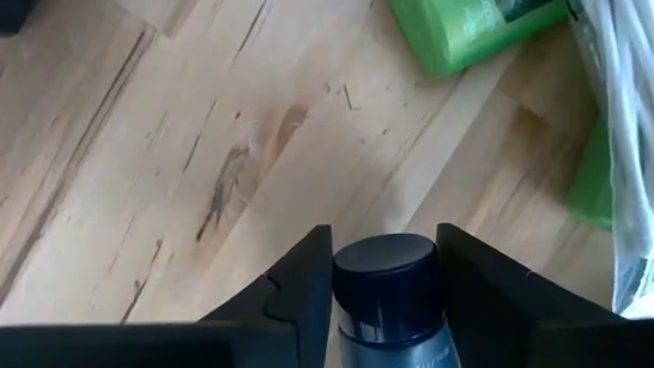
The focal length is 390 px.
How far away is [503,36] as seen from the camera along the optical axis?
0.098 metres

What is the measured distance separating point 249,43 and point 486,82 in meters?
0.074

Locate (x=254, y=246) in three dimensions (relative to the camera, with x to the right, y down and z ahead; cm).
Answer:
(-2.2, 1.9, 12.3)

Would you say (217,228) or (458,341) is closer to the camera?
(458,341)

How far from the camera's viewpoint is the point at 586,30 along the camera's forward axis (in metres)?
0.086

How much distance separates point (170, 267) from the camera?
0.123 meters

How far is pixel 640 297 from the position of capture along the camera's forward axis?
83 mm

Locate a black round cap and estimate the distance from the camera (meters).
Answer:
(383, 282), 0.086 meters

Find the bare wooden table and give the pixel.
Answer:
[201, 136]

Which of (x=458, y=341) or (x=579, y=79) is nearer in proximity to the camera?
(x=458, y=341)

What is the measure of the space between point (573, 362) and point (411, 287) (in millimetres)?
39

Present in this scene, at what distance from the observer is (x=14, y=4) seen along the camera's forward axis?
104mm

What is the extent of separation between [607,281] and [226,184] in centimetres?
12.9

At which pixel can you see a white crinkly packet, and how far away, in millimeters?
(645, 124), 78 millimeters

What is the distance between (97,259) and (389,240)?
89 mm

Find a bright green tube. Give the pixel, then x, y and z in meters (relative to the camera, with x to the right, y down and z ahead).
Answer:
(471,4), at (0.036, -0.044, 0.092)

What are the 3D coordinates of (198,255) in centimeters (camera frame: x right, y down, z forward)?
(-3.9, 2.2, 12.3)

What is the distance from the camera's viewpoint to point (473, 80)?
118 mm

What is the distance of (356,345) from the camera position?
8.9 centimetres

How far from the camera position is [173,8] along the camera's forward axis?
0.116 meters
